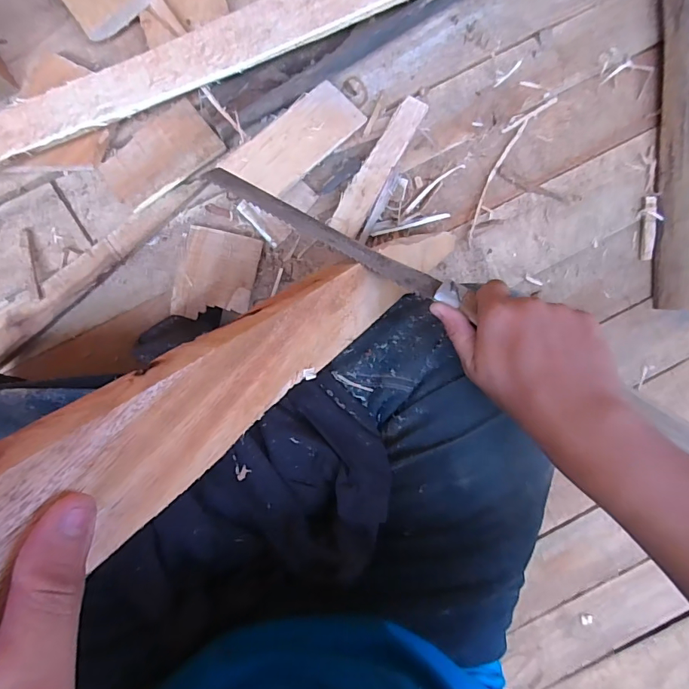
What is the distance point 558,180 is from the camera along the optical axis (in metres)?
0.545

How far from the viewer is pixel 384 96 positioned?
1.718ft

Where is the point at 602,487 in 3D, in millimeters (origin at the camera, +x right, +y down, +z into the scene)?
(151, 84, 260)

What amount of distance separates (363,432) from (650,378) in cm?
41.9

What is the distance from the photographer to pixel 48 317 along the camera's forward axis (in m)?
0.494

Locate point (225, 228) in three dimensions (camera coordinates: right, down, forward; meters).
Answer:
(-0.137, -0.133, 0.516)

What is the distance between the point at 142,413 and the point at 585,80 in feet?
2.043

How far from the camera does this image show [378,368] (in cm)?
36.5

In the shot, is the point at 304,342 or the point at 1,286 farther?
the point at 1,286

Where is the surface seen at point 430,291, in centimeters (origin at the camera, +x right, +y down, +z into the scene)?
(6.3, -3.9, 33.0)

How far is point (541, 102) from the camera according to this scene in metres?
0.538

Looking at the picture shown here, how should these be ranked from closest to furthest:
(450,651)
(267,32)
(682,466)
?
(682,466) → (450,651) → (267,32)

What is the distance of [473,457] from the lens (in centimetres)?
34.5

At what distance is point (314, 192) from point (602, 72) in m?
0.371

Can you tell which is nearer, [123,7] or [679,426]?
[679,426]

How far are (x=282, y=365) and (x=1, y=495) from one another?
0.134m

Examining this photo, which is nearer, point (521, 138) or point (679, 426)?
point (679, 426)

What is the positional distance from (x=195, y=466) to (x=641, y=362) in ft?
1.876

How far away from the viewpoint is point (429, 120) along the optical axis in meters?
0.528

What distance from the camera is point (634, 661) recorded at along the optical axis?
56.8 centimetres

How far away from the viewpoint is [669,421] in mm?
308

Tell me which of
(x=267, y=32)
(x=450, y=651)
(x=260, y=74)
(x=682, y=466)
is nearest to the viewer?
(x=682, y=466)

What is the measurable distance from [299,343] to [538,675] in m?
0.582
